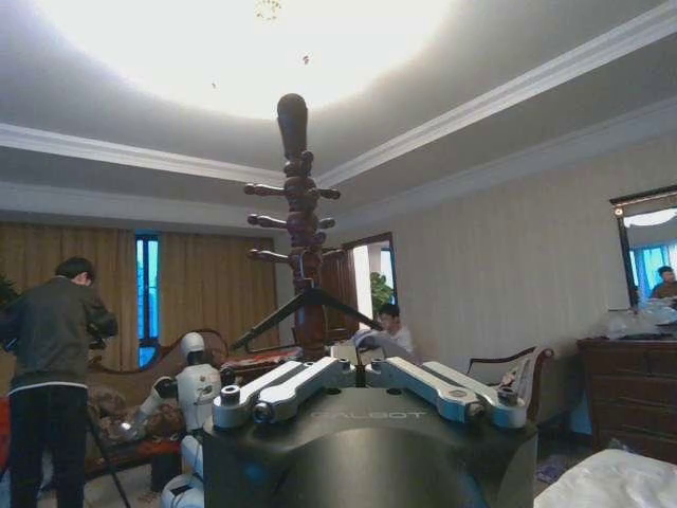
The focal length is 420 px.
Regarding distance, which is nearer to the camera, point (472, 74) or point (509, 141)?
point (472, 74)

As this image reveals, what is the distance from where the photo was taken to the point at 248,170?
398.9 cm

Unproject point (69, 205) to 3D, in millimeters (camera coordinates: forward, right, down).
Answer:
(3795, -2434, -475)

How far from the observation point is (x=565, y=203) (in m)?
3.430

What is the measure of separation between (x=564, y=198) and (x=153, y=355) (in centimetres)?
439.4

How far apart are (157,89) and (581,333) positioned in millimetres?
3552

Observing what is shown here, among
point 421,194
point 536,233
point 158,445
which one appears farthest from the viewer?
point 421,194

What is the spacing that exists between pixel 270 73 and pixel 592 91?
207.0 centimetres

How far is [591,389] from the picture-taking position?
9.199 feet

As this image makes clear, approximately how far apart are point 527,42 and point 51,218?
13.634ft

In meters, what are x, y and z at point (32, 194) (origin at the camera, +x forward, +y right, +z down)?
(3.631, -2.659, -0.558)

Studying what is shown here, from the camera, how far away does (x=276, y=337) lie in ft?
18.886

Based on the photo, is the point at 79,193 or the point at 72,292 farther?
the point at 79,193

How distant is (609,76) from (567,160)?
3.322ft

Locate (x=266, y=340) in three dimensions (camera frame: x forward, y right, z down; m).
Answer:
(5.712, -0.922, 1.144)

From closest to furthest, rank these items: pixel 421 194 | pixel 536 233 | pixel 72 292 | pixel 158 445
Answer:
1. pixel 72 292
2. pixel 158 445
3. pixel 536 233
4. pixel 421 194

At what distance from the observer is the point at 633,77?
252.7 centimetres

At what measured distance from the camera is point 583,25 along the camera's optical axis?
221.5cm

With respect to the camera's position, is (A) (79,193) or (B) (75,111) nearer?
(B) (75,111)

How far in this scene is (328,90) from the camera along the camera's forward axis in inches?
105.02

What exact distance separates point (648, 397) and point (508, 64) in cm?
225.0

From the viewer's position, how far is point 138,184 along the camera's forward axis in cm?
383.0

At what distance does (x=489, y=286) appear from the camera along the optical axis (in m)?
3.965
